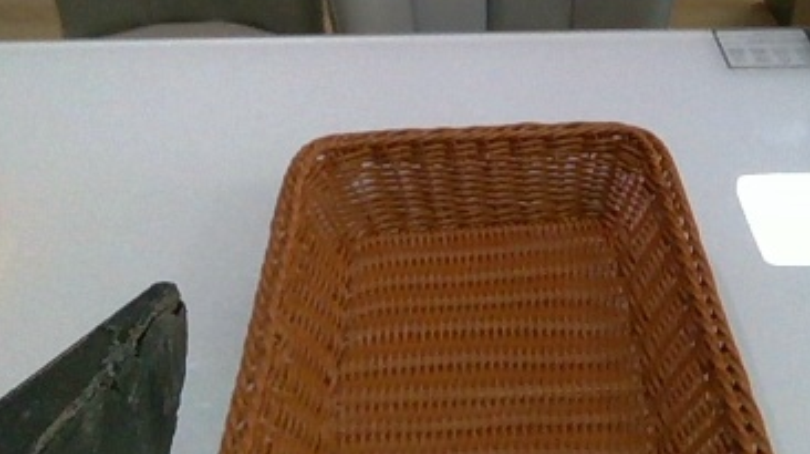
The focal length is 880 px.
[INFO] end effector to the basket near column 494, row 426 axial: 9in.
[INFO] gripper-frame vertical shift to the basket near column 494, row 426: 12in down.
